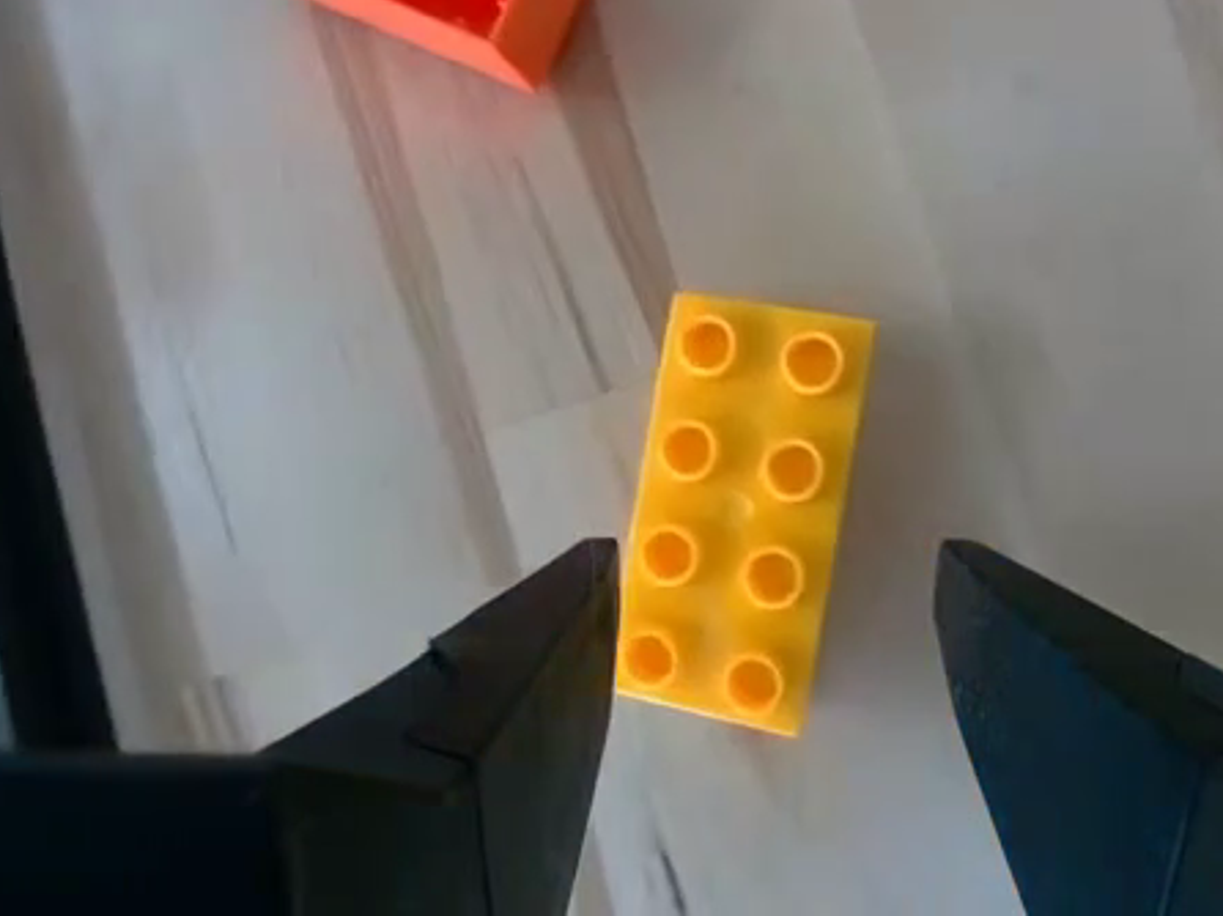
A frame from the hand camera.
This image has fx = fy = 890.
How long does the yellow block near [747, 511] measure from end to end? A rough figure will do.
0.06 metres
Can I get the width of the yellow block near [747, 511]? A rough figure will do.
0.03 metres
How far is the yellow block near [747, 511] from me, looking through this camera? A rough figure will do.
0.14 metres
